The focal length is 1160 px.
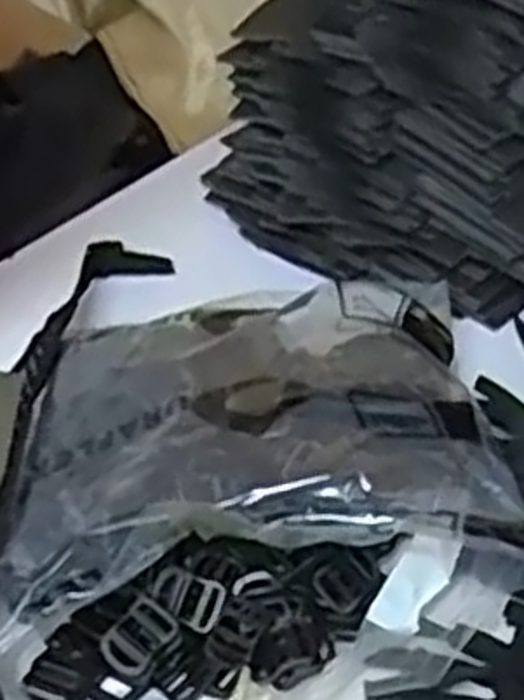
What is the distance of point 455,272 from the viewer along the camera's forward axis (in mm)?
747

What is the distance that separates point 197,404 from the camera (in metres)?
0.599

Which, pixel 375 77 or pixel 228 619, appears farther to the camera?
pixel 375 77

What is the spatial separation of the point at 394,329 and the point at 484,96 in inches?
5.49

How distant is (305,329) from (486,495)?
0.180 m

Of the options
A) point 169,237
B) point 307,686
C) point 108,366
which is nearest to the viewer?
point 307,686

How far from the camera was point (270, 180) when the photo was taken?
0.809 m

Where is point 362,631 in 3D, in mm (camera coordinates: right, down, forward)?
(48, 135, 549)

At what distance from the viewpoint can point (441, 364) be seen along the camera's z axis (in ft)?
2.263

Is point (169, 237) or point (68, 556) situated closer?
point (68, 556)

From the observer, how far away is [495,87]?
0.671 m

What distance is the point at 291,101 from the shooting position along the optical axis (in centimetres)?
75.5

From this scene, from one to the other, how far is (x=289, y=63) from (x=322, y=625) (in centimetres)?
36.1

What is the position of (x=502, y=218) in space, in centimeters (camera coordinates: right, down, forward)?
(14.9, -8.1, 72.8)

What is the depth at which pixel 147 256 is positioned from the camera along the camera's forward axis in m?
0.820

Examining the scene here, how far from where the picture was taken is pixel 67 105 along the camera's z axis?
1218 millimetres

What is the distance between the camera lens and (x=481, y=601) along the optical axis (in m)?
0.588

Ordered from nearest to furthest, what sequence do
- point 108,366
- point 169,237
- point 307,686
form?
point 307,686 → point 108,366 → point 169,237

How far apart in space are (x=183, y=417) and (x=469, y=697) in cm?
20.0

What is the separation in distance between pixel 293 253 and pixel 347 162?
9.0 cm

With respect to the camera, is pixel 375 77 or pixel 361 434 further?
pixel 375 77

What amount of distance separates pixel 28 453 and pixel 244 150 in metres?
0.283

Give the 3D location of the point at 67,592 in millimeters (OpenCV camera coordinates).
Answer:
(-95, 119, 571)
